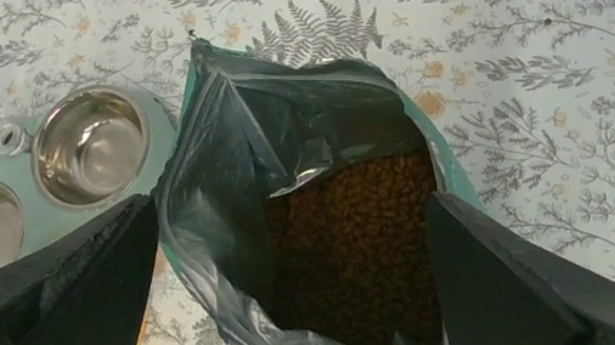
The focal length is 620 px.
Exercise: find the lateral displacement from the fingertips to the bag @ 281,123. Estimate: 0.5cm to the left.
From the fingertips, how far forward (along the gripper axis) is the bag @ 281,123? Looks like 11.9cm.
